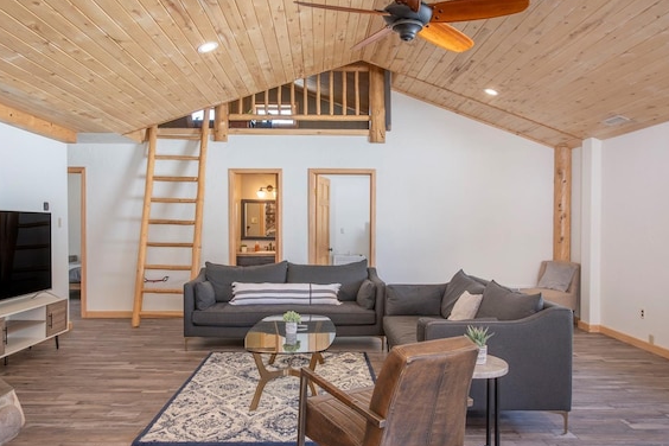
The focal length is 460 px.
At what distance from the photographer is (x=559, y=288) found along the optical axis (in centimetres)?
606

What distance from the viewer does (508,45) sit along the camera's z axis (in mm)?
4136

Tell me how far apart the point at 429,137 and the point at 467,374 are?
490cm

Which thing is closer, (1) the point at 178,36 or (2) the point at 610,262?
(1) the point at 178,36

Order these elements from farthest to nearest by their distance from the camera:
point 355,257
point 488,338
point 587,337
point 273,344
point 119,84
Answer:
1. point 355,257
2. point 587,337
3. point 119,84
4. point 273,344
5. point 488,338

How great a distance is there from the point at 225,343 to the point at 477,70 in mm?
4050

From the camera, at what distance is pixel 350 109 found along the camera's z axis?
7.01 metres

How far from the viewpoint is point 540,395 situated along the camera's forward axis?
2.95 meters

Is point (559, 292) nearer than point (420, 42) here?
No

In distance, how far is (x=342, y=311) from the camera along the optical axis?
486 centimetres

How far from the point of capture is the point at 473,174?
654cm

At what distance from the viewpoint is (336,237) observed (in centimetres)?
948

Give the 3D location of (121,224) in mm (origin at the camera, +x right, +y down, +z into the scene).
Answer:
(-3009, 27, 6418)

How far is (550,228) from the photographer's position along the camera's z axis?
6.51 metres

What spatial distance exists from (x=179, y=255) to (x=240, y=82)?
257cm

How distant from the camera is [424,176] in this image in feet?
21.4

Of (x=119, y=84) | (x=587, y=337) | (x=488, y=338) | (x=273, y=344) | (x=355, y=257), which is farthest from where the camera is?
(x=355, y=257)

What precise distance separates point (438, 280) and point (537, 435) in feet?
12.0

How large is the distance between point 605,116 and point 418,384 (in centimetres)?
437

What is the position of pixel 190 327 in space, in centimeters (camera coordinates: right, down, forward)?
(-151, 110, 476)

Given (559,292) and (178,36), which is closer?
(178,36)

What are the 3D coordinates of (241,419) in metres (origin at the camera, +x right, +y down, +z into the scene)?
(-0.64, 1.35, 3.12)

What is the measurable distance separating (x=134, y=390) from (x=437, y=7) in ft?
11.6
